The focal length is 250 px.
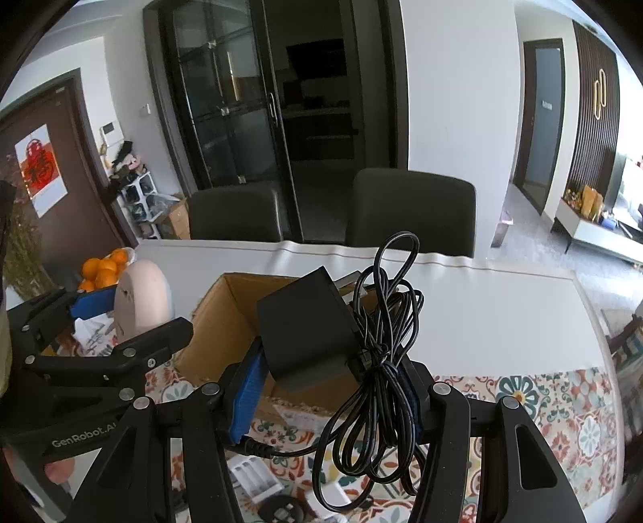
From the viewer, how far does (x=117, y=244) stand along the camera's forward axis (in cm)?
162.3

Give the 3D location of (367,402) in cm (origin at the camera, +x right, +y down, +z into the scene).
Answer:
(1.6, 4.8, 8.5)

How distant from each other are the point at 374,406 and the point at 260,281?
25.8 cm

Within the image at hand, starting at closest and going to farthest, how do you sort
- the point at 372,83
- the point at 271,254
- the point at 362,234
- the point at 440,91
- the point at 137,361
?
the point at 137,361 < the point at 271,254 < the point at 362,234 < the point at 440,91 < the point at 372,83

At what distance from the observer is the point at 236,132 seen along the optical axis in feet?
4.422

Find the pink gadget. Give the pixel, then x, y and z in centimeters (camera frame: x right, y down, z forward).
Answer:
(143, 297), at (-10.1, 1.2, 11.1)

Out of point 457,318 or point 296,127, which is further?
point 296,127

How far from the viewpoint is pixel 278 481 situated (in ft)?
0.786

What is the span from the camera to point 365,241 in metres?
0.733

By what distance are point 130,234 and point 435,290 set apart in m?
2.328

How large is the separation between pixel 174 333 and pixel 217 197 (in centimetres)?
68.3

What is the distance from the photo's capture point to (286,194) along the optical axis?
1.615 m

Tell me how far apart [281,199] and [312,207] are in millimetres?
646

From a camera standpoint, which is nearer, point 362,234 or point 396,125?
point 362,234

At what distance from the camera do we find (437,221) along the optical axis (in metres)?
0.642

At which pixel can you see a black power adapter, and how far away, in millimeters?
(307,329), 106 millimeters

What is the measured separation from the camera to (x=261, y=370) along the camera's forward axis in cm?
9.8

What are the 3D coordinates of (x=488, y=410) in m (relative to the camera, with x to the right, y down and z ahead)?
(0.057, 0.046, 0.063)

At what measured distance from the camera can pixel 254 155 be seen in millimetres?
1451
